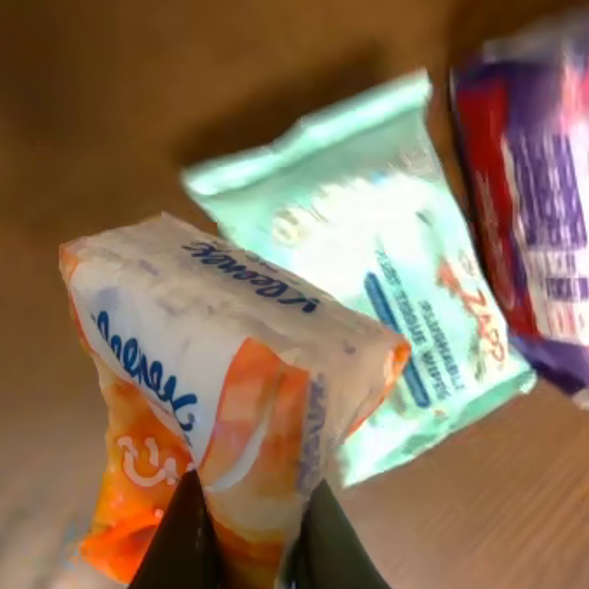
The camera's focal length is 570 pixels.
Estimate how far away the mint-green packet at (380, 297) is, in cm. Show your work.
True size ≈ 12.4 cm
Endpoints: (301, 121), (442, 436)
Apparent size = √((442 − 301)² + (436 − 121)²) = 345 px
Depth = focal length × true size ÷ apparent size = 570 × 12.4 ÷ 345 = 20.5 cm
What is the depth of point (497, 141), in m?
0.20
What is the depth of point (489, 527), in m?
0.25
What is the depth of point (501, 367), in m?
0.21
